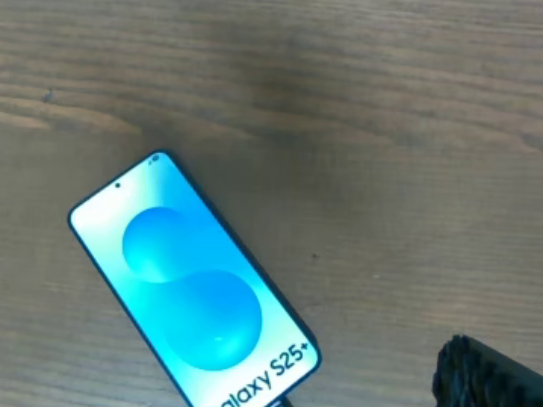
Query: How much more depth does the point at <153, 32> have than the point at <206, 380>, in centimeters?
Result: Close to 6.5 centimetres.
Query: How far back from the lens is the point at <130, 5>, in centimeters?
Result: 33.3 centimetres from the camera.
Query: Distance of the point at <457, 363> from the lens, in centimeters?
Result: Somewhere near 9.8 centimetres.
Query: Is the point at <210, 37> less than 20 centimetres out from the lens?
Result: no
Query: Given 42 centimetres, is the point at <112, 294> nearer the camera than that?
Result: yes
